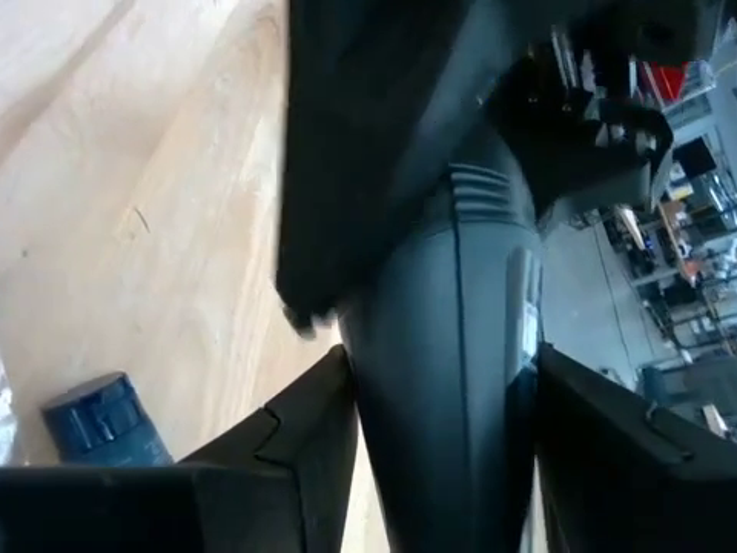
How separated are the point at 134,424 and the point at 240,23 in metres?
0.282

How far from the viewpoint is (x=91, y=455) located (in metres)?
0.174

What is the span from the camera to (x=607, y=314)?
12.331ft

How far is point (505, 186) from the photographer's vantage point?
8.2 cm

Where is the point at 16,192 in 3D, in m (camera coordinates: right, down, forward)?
(-0.136, -0.032, 0.197)

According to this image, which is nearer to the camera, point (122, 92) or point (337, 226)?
point (337, 226)

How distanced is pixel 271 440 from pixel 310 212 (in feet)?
0.110

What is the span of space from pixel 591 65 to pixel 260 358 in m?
0.209

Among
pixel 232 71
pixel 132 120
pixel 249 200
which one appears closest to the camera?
pixel 132 120

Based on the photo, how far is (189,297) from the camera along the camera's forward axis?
0.807 feet

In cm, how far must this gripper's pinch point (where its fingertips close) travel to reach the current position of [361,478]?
22.1

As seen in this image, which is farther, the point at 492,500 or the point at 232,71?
the point at 232,71

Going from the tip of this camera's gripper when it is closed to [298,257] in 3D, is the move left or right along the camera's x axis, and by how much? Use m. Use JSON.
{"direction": "left", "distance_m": 0.026}

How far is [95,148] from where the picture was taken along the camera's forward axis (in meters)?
0.231

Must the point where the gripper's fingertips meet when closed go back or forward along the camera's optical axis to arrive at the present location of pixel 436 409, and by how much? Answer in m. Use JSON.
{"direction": "back", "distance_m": 0.029}

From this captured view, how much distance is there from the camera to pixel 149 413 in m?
0.212

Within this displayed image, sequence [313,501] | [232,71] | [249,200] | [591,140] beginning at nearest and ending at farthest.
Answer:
[313,501]
[591,140]
[249,200]
[232,71]

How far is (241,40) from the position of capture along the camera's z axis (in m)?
0.345

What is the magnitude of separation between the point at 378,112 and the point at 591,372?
5.8 centimetres

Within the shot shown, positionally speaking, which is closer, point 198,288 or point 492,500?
point 492,500

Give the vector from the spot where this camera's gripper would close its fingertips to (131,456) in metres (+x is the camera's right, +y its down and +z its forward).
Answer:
(-0.101, 0.046, 0.073)

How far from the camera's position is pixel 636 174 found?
12.9 cm

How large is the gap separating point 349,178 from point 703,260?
4.503m

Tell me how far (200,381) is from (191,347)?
16 mm

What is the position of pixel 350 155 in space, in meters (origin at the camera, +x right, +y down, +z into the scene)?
(-0.003, -0.018, 0.074)

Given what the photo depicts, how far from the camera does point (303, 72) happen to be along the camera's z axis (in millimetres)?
76

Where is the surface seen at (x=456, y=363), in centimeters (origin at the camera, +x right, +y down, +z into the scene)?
(1.4, 1.4, 7.8)
